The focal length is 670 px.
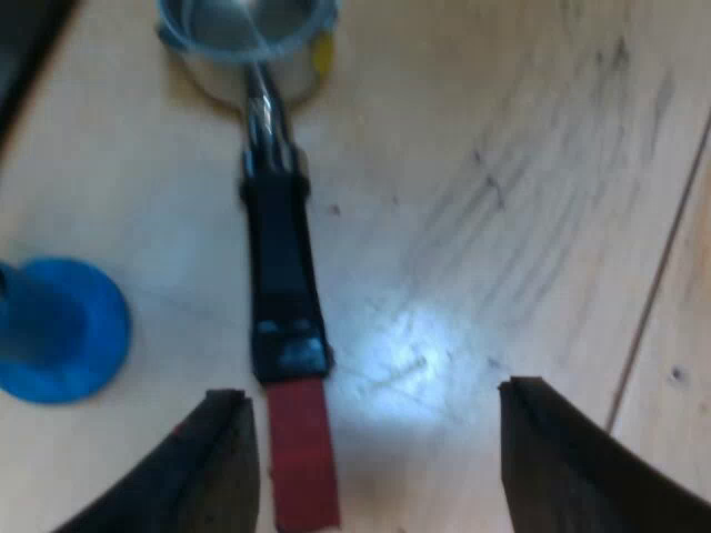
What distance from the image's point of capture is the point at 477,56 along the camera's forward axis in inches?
10.72

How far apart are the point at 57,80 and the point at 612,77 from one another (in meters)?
0.219

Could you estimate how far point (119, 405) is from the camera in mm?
241

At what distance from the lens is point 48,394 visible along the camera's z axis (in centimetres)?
22.8

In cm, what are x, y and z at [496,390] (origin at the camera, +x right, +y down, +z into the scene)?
(4.8, 3.9, 24.7)

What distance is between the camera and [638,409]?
0.247 metres

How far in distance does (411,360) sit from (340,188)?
7.1 centimetres

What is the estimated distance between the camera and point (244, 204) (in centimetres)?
24.0

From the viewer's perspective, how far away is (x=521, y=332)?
0.826ft

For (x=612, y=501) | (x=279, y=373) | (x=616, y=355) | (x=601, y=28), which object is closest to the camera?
(x=612, y=501)

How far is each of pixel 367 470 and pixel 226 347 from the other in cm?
6.8

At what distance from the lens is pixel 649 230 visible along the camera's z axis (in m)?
0.262

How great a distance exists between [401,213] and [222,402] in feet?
0.537

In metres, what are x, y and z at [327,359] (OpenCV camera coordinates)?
(-0.013, 0.027, 0.235)

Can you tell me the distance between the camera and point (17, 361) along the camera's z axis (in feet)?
0.686

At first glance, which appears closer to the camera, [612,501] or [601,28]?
[612,501]
